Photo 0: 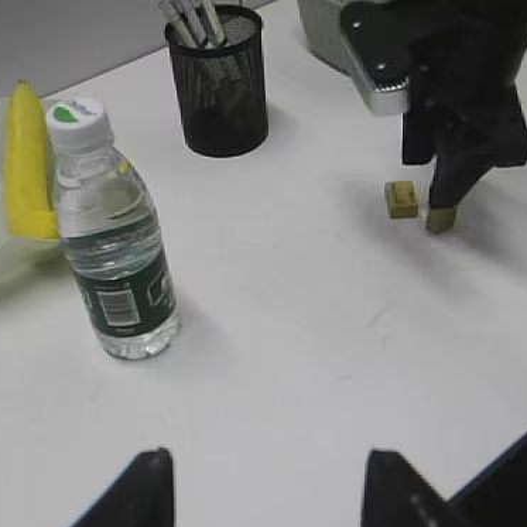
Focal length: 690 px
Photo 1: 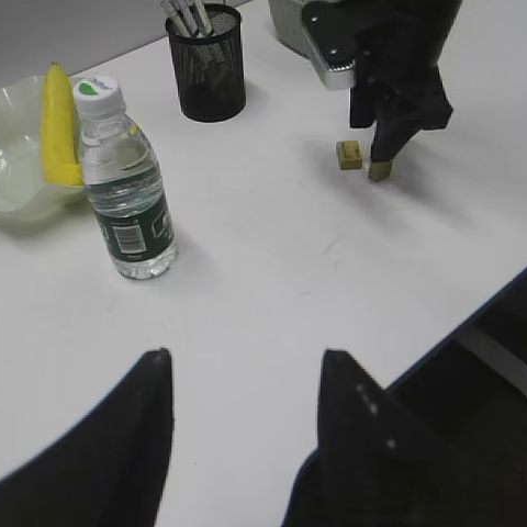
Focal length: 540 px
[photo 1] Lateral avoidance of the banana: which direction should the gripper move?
Right
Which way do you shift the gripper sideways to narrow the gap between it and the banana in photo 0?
Left
